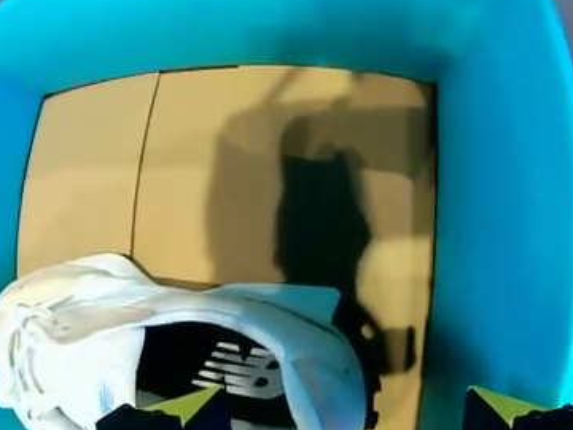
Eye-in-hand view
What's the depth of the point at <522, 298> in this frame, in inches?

3.9 in

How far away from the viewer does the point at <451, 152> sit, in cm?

18.9 cm

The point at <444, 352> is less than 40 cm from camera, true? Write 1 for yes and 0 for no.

1

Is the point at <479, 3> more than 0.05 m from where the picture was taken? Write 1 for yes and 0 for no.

1

